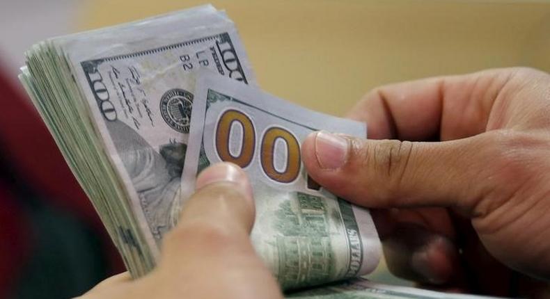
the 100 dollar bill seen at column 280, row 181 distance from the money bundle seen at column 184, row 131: 1.7 inches
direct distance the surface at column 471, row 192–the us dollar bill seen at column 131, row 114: 5.4 inches
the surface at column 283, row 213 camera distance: 14.2 inches
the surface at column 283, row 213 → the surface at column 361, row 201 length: 1.5 inches
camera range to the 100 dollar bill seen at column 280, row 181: 14.6 inches
